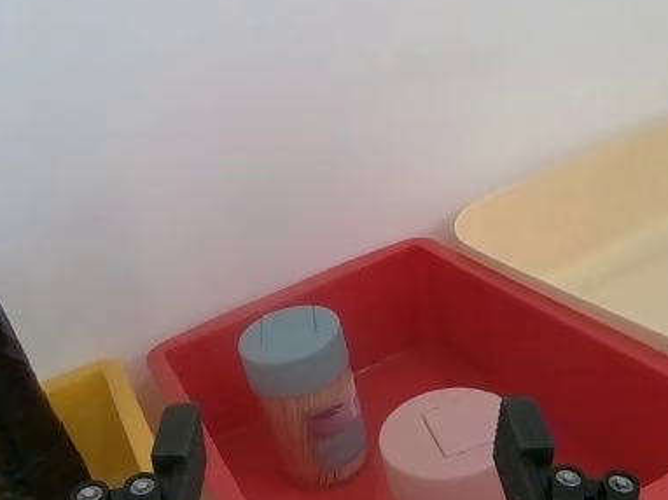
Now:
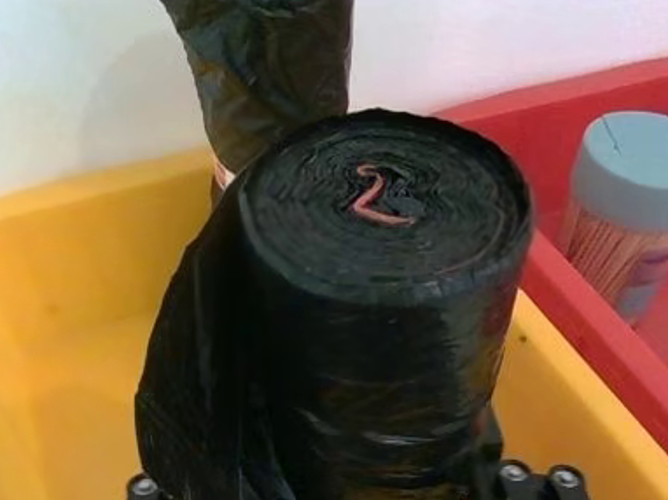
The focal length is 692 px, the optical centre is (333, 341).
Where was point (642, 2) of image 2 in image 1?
[331, 222]
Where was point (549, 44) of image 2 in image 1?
[266, 269]
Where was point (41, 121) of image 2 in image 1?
out of view
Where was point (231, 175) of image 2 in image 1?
out of view
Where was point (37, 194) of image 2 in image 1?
out of view
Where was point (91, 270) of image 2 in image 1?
out of view
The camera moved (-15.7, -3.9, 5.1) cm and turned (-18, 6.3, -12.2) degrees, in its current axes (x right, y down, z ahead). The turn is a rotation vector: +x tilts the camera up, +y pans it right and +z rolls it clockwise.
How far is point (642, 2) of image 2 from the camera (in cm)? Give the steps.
In image 1: (331, 222)
Lens distortion: small
Without the rotation = (331, 222) rotated by (18, -6.3, 12.2) degrees = (303, -29)
Parallax in x = 303 - 642 = -339 px
Pixels from centre = 303 - 333 = -30 px
Depth = (focal length * move right - pixels from centre * move ahead) / parallax = (692 * (-15.7) - (-30) * 5.1) / (-339) = (-10864.4 - (-153)) / (-339) = -10711.4 / (-339) = 31.6 cm
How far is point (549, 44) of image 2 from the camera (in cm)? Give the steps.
In image 1: (266, 269)
Lens distortion: small
Without the rotation = (266, 269) rotated by (18, -6.3, 12.2) degrees = (222, 9)
Parallax in x = 222 - 549 = -327 px
Pixels from centre = 222 - 333 = -111 px
Depth = (focal length * move right - pixels from centre * move ahead) / parallax = (692 * (-15.7) - (-111) * 5.1) / (-327) = (-10864.4 - (-566.1)) / (-327) = -10298.3 / (-327) = 31.5 cm
